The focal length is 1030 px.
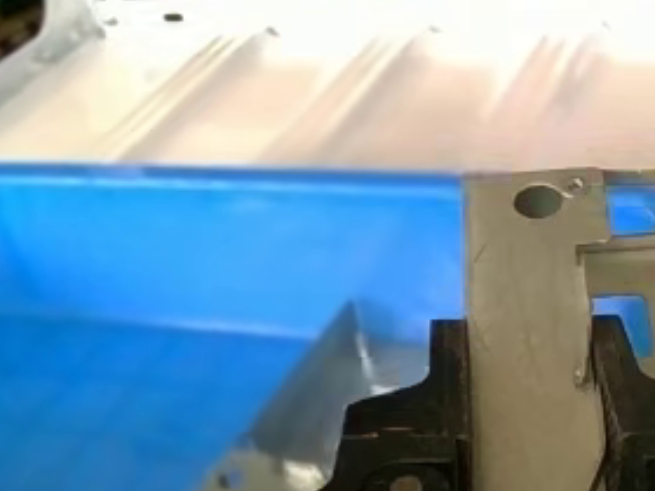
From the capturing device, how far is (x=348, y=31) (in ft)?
2.657

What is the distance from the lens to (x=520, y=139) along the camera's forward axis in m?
0.587

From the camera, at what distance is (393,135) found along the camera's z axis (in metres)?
0.658

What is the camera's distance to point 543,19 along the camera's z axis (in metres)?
0.687

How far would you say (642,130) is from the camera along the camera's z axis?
1.769ft
